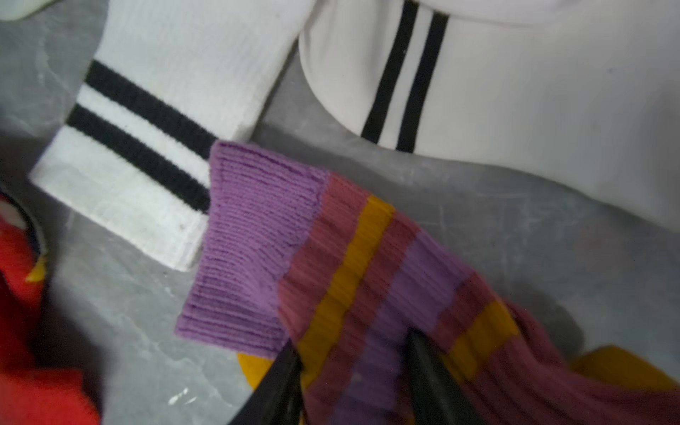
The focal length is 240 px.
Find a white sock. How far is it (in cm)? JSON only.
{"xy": [187, 64], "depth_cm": 9.2}
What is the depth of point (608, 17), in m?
0.079
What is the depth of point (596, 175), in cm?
8.3
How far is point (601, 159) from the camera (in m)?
0.082
